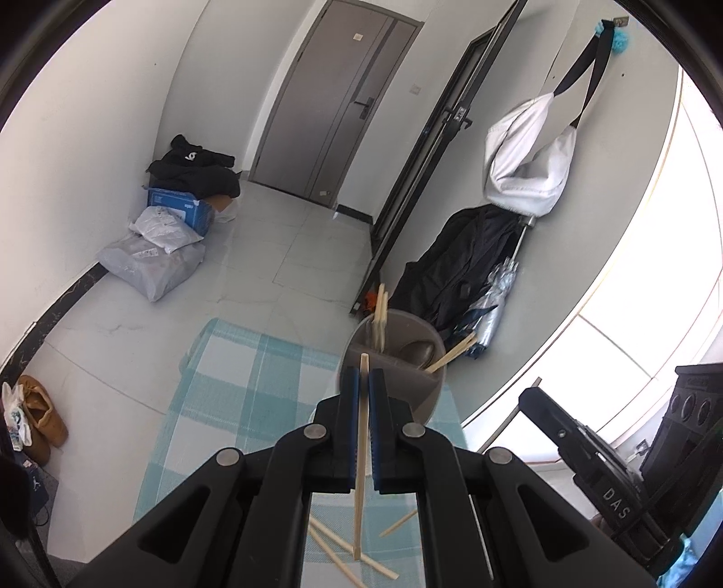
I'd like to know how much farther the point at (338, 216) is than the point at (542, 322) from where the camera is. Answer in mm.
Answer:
approx. 1887 millimetres
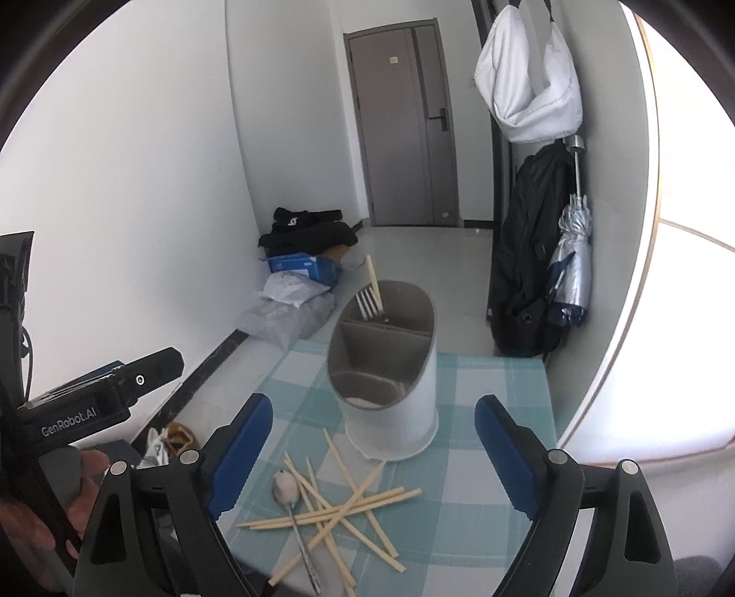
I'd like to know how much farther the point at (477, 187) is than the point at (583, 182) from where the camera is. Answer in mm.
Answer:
approx. 1761 millimetres
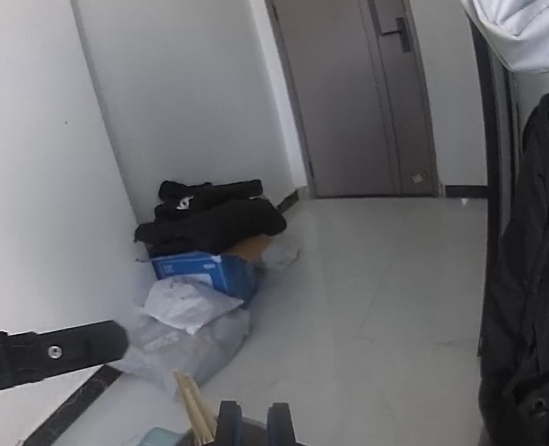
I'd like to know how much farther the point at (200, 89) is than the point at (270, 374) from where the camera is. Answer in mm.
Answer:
approx. 685 millimetres
